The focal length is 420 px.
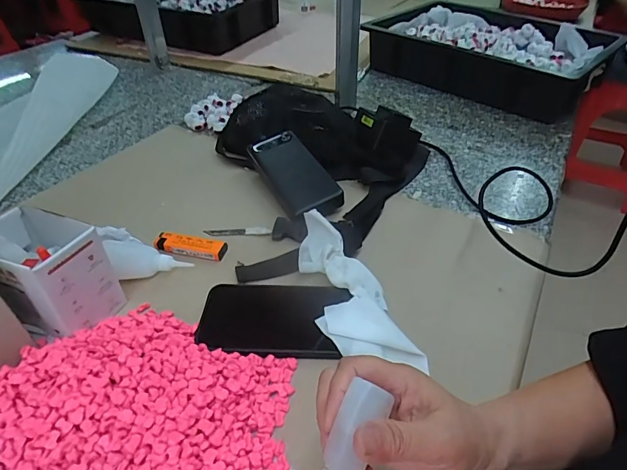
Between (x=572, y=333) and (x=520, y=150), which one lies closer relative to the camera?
(x=520, y=150)

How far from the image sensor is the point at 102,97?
2.729 feet

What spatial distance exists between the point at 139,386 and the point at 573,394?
32.4 centimetres

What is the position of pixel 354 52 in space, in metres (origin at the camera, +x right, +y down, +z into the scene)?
(0.070, -0.305, 0.704)

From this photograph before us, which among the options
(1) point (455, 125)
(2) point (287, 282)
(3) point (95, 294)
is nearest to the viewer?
(3) point (95, 294)

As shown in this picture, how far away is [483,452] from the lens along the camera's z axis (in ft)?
0.81

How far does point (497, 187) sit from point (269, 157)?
321mm

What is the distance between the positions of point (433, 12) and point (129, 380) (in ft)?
3.48

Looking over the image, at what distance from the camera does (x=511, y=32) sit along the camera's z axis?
924 mm

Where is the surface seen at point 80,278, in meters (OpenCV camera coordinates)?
(-0.200, 0.037, 0.374)

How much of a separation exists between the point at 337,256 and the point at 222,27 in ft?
2.66

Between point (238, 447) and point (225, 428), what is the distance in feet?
0.05

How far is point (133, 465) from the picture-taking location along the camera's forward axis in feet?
0.96

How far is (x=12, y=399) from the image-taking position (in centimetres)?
32.4

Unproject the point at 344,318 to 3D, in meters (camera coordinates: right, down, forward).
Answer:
(0.030, 0.078, 0.392)

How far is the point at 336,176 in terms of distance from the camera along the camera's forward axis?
0.60 metres

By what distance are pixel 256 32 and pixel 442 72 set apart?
52.5 centimetres

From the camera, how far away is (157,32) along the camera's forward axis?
914 millimetres

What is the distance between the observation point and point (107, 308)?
1.348ft

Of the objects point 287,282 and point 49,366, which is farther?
point 287,282

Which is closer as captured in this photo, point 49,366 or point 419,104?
point 49,366

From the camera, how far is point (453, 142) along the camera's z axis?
683 mm

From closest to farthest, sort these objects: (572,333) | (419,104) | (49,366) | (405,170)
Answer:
(49,366) → (405,170) → (419,104) → (572,333)
